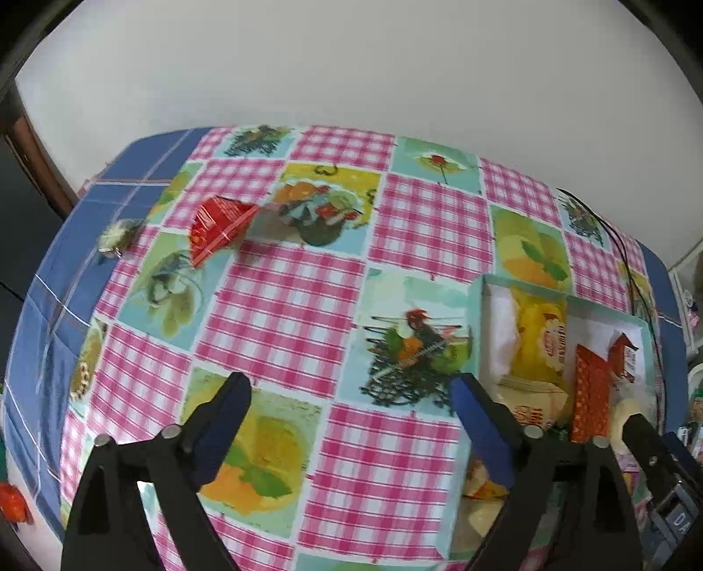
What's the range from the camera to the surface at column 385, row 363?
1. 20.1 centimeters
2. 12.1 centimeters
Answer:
1
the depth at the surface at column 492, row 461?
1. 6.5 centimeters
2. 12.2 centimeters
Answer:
1
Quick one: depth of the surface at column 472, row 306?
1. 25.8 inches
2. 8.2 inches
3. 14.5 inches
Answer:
2
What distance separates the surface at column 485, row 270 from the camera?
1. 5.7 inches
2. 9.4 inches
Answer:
2
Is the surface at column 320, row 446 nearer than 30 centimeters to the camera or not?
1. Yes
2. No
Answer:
1
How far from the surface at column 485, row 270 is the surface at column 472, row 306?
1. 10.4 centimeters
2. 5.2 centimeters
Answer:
2
